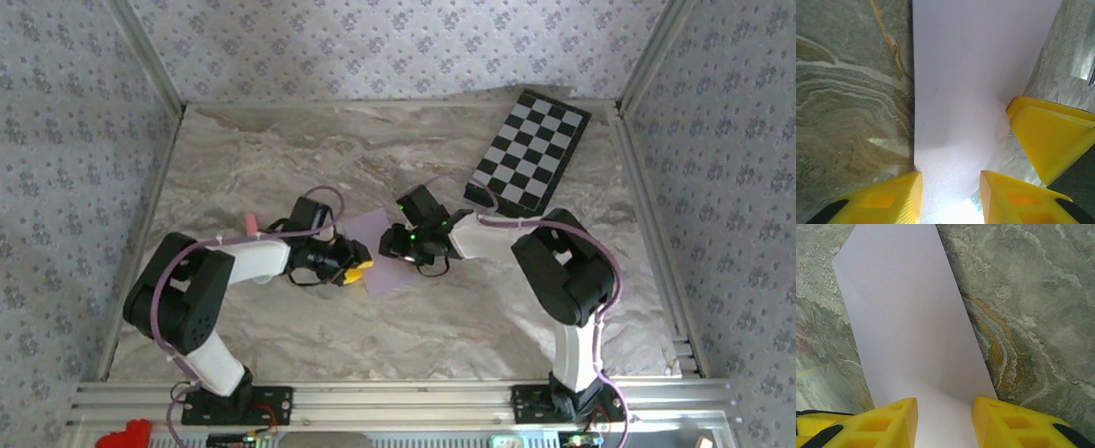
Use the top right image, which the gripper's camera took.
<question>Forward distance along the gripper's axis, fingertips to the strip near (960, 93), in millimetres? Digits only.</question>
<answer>16</answer>
